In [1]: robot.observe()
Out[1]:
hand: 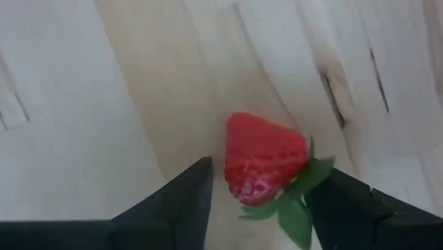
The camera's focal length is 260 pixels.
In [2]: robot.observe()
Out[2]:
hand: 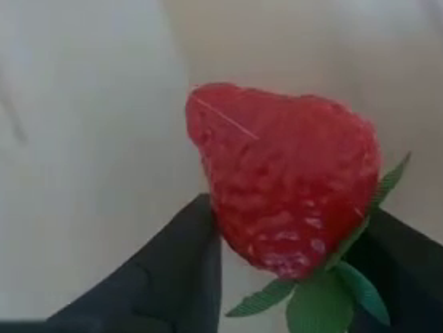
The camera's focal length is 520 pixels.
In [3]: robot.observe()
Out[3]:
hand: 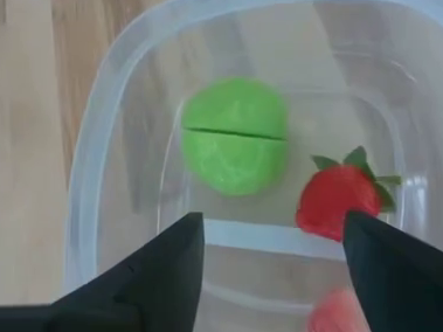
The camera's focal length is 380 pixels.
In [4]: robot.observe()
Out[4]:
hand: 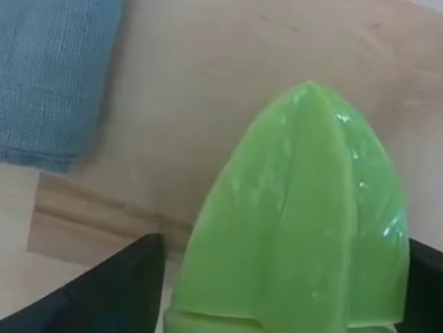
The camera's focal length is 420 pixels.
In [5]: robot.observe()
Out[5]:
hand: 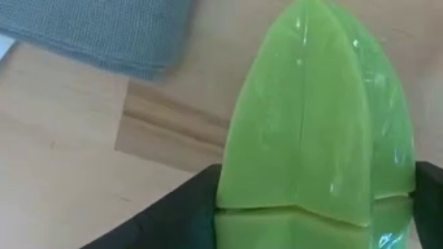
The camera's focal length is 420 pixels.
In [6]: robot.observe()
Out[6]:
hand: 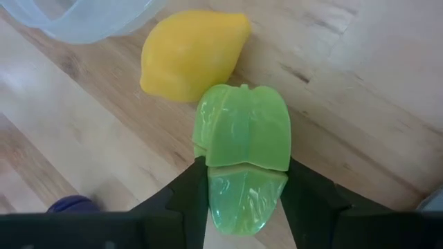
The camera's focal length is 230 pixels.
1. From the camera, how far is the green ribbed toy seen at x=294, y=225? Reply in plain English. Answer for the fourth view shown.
It's 75 millimetres away.
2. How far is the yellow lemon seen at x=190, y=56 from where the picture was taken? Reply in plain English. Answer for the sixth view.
Somewhere near 101 millimetres.
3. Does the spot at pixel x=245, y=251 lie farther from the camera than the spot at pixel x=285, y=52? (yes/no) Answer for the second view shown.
no
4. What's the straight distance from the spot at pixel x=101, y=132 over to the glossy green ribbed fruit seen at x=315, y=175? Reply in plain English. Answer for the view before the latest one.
Best guess: 72 millimetres.
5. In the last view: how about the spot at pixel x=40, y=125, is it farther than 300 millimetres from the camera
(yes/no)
no
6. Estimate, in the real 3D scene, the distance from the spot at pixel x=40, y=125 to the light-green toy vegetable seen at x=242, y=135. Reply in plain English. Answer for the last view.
216 millimetres or so.
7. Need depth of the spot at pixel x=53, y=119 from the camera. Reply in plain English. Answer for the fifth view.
It's about 135 millimetres away.
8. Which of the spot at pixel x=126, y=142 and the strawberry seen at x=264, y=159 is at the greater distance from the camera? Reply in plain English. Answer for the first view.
The spot at pixel x=126, y=142 is the more distant one.
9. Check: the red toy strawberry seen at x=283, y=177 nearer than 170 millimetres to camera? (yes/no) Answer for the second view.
yes
